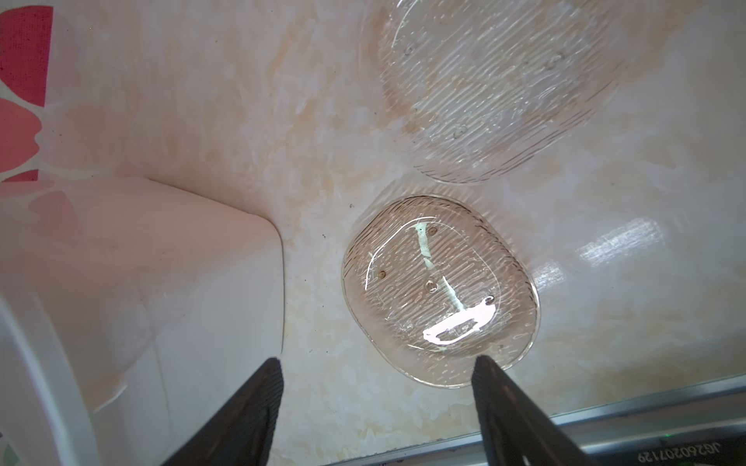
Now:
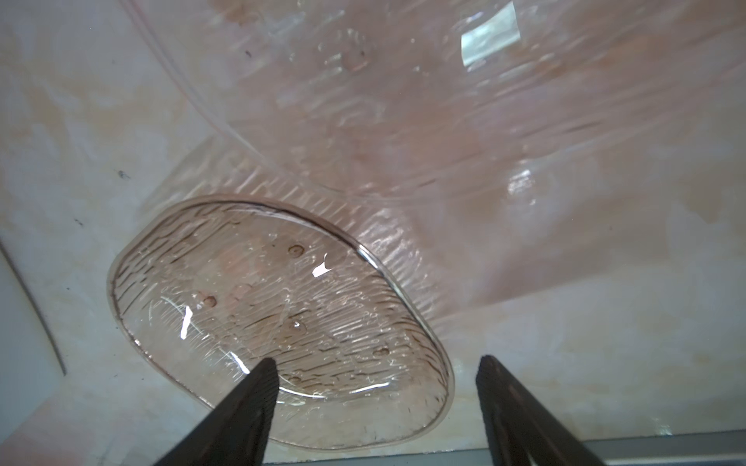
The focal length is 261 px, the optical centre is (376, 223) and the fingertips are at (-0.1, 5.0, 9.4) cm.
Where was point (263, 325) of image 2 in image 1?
[413, 289]
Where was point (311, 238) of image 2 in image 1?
[441, 220]
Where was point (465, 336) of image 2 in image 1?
[545, 278]
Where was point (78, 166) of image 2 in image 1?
[333, 206]
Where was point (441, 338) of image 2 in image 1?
[530, 280]
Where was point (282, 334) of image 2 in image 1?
[424, 295]
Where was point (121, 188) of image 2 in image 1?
[349, 213]
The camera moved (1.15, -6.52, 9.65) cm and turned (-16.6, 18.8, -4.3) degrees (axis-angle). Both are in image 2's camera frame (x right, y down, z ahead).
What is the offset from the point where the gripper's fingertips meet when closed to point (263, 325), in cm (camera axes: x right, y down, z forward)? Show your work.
Match in image 1: (413, 289)
Lens distortion: small
Corrected for the turn = (413, 289) rotated by (16.6, -18.8, 4.3) degrees = (324, 211)
Shift in y = 211 - 325 = -114 px
Pixels from centre = 211 - 223 = -12 px
Depth = (focal length * move down - pixels from centre * move ahead) / shift = (261 * (-6.52) - (-12) * 9.65) / (-114) = (-1701.72 - (-115.8)) / (-114) = -1585.92 / (-114) = 13.9 cm
Right of the camera ~ -6.1 cm
Down from the camera ~ 5.1 cm
From the fingertips = (right, down, depth) - fingertips = (-6.1, 5.1, 13.9) - (-0.1, 5.0, 9.4) = (-6.0, 0.1, 4.5) cm
Between the fingers? no
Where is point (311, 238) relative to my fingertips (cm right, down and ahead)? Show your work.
Match in image 1: (441, 220)
Lens distortion: small
Corrected for the turn = (441, 220) rotated by (16.6, -18.8, 4.3) degrees = (357, 144)
Shift in y = 144 - 238 = -94 px
Pixels from centre = 144 - 223 = -79 px
Depth = (focal length * move down - pixels from centre * move ahead) / shift = (261 * (-6.52) - (-79) * 9.65) / (-94) = (-1701.72 - (-762.35)) / (-94) = -939.37 / (-94) = 10.0 cm
Right of the camera = (x - centre x) * depth / focal length = (311 - 376) * 10.0 / 261 = -2.5 cm
Down from the camera = (y - centre y) * depth / focal length = (238 - 223) * 10.0 / 261 = 0.6 cm
From the fingertips = (right, down, depth) - fingertips = (-2.5, 0.6, 10.0) - (-0.1, 5.0, 9.4) = (-2.4, -4.4, 0.6) cm
Between the fingers? no
